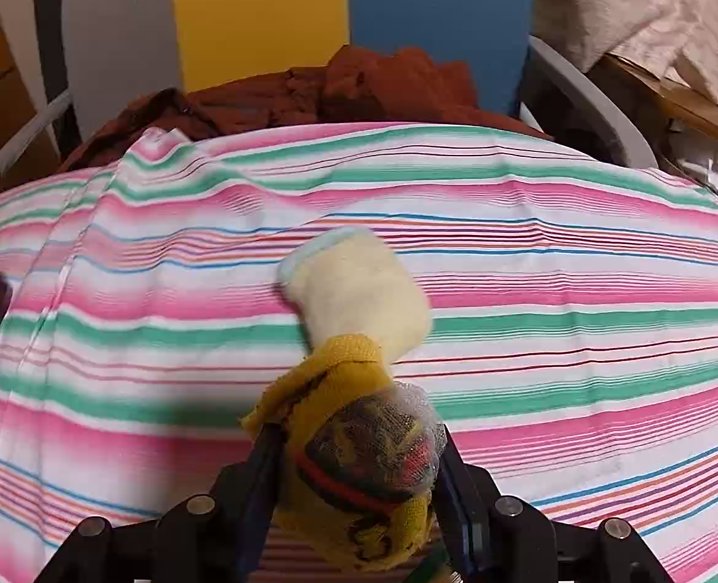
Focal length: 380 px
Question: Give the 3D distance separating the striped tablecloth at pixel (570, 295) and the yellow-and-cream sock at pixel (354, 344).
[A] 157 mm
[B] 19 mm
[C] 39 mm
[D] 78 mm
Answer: A

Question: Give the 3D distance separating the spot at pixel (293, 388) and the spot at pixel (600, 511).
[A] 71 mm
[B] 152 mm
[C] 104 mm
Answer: B

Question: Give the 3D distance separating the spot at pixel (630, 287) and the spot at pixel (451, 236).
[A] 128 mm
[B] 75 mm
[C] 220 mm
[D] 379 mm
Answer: A

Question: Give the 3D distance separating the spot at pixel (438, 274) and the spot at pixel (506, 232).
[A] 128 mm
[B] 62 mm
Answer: B

